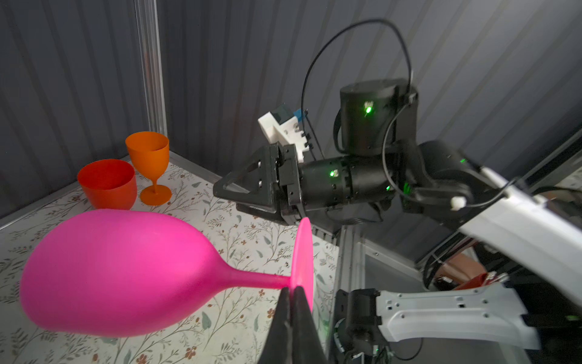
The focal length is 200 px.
<question>How far does pixel column 460, row 213 lie from the point of view of this shot?
[A] 326 mm
[B] 195 mm</question>
<answer>B</answer>
<question>How far does pixel column 283, row 327 lie from the point of view of this shot?
[A] 179 mm
[B] 70 mm
[C] 112 mm</question>
<answer>B</answer>
<question>How far does pixel column 373, row 139 lie from the point of view of this shot?
[A] 98 mm
[B] 140 mm
[C] 291 mm
[D] 202 mm</question>
<answer>D</answer>
<question>How far does pixel column 367, row 261 lie from the point of view of this shot?
[A] 1213 mm
[B] 651 mm
[C] 2261 mm
[D] 349 mm</question>
<answer>B</answer>
